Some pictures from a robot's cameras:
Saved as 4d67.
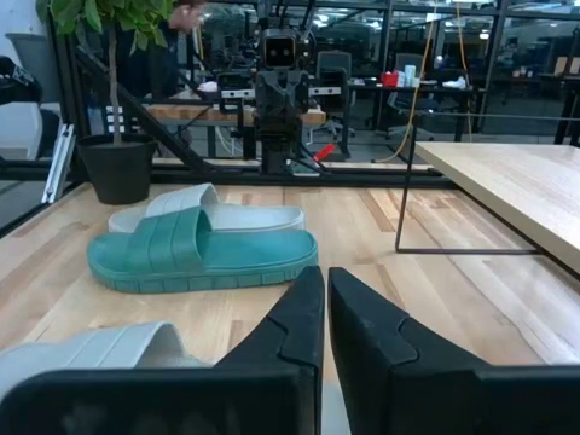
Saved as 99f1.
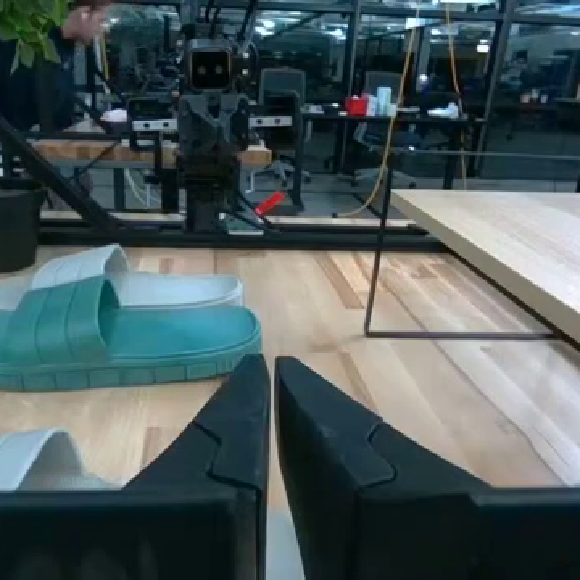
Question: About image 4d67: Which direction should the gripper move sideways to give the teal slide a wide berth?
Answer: Right.

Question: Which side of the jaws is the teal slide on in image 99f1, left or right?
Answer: Left.

